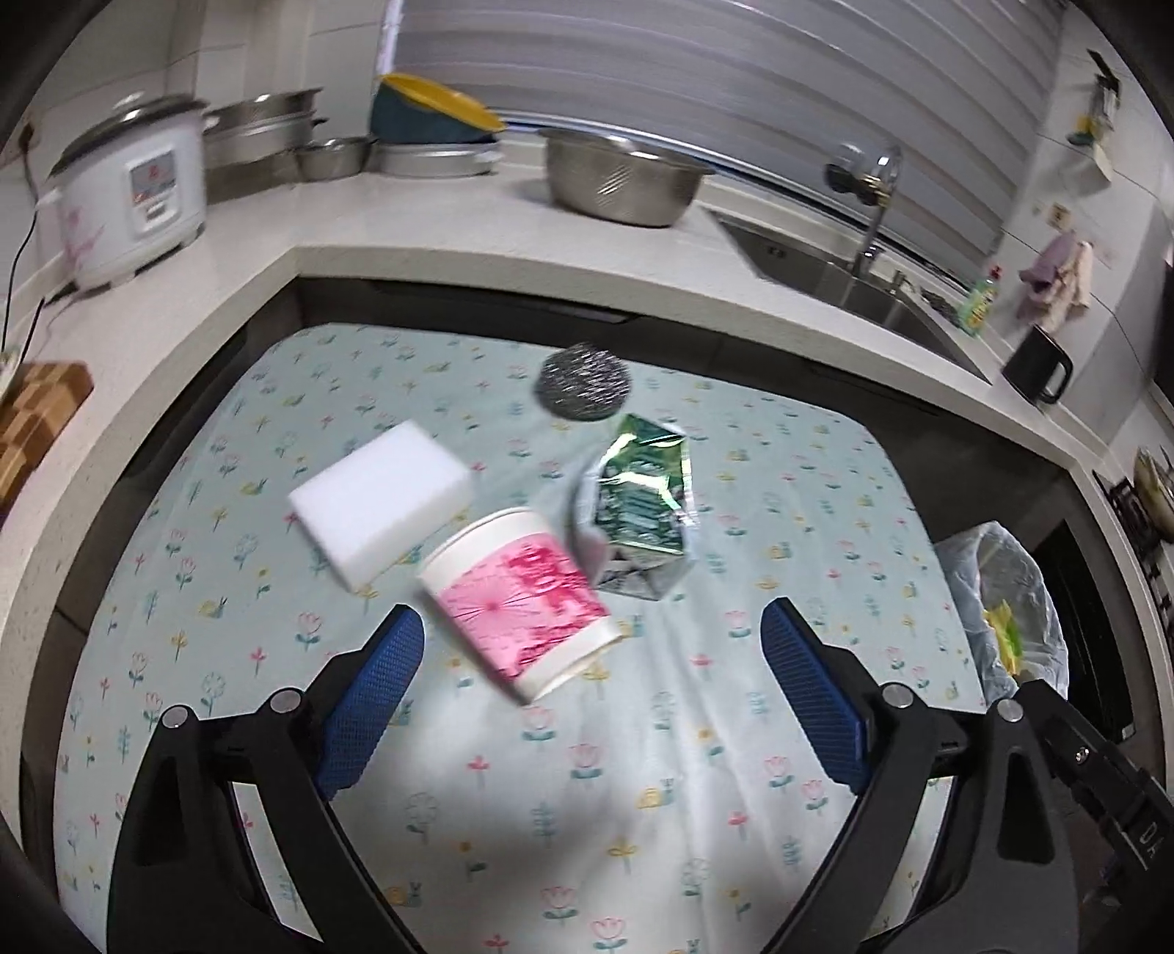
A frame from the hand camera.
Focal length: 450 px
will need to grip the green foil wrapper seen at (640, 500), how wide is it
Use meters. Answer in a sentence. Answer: The green foil wrapper seen at (640, 500) is roughly 0.082 m across.
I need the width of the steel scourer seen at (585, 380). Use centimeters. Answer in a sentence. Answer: The physical width of the steel scourer seen at (585, 380) comes out to 7.3 cm.
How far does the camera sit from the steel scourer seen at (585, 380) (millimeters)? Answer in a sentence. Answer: The camera is separated from the steel scourer seen at (585, 380) by 345 mm.
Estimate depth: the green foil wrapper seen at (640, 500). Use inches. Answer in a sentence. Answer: The z-distance from the camera to the green foil wrapper seen at (640, 500) is 11.2 in.
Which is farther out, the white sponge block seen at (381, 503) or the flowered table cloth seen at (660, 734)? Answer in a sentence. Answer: Measured from the camera, the farther of the white sponge block seen at (381, 503) and the flowered table cloth seen at (660, 734) is the white sponge block.
